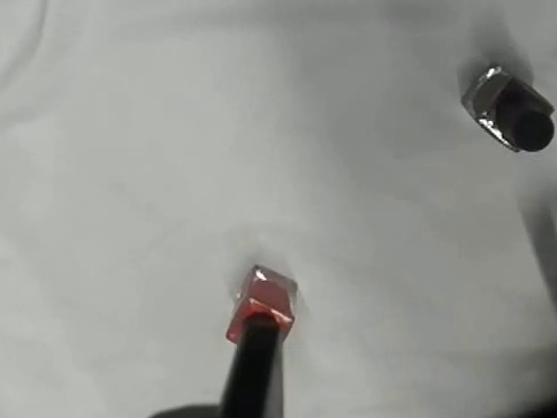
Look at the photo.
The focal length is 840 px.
the dark bottle seen at <502, 103> depth from viewpoint:
15 inches.
the red nail polish bottle seen at <265, 301> distance from viewpoint:
18 inches.
camera proximity point <77, 364> vs point <422, 52>:
Point <422, 52>.
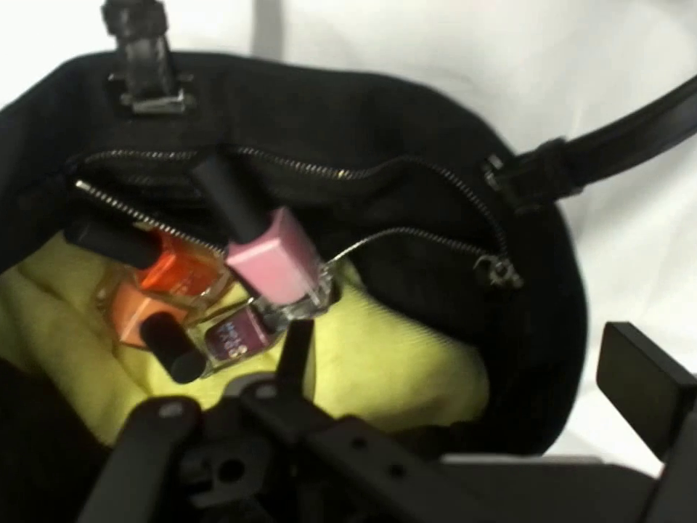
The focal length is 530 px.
the pink bottle seen at <276, 266> depth from viewpoint:
9 inches.
the orange-red bottle seen at <186, 274> distance from viewpoint:
10 inches.
camera proximity the peach bottle seen at <134, 308> vs point <213, 436>:
Point <213, 436>.
